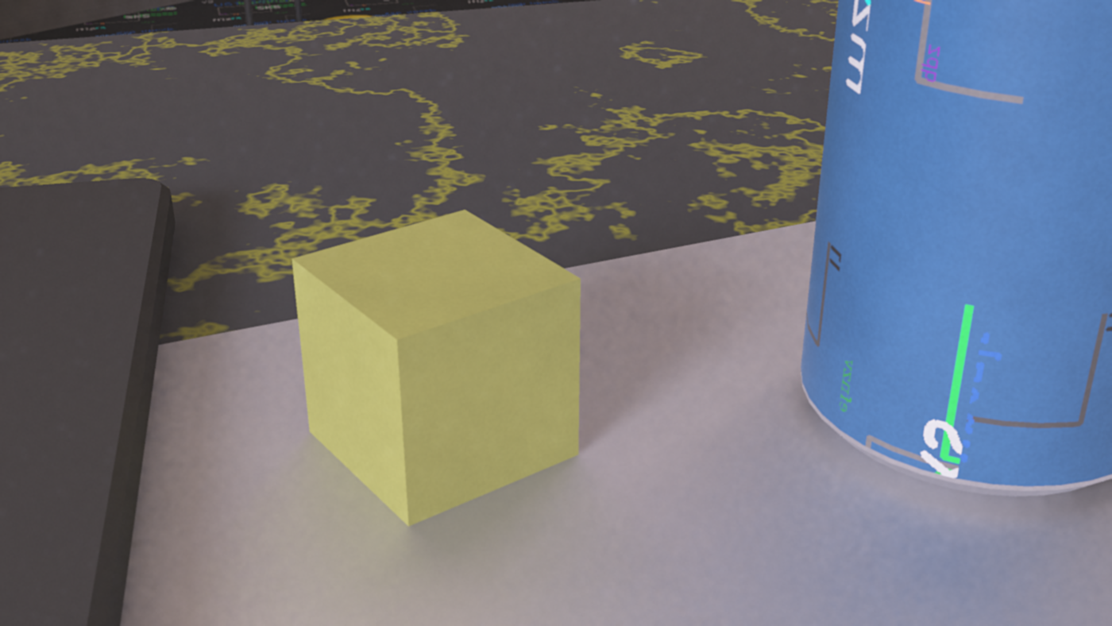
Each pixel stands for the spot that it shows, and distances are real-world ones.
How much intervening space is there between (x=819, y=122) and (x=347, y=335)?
0.218 m

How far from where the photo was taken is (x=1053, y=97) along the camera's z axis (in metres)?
0.192

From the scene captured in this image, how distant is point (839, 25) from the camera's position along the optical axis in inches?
8.67

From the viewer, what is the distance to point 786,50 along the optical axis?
0.461 metres

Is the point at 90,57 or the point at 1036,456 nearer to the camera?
the point at 1036,456

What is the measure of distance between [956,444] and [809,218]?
0.121m

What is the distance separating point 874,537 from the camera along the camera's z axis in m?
0.219

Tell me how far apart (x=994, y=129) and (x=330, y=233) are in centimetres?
17.7

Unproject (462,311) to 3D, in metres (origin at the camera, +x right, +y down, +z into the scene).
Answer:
(-0.015, 0.000, 0.213)

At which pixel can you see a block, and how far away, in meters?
(439, 361), 0.211 meters

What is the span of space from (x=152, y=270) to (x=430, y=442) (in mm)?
96

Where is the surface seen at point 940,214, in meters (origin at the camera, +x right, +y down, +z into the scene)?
(0.060, -0.015, 0.207)

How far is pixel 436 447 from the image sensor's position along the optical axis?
0.716 ft

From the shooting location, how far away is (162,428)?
248 mm

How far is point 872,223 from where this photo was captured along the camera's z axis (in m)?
0.218

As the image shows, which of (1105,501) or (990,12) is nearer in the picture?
(990,12)

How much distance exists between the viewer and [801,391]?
260 millimetres
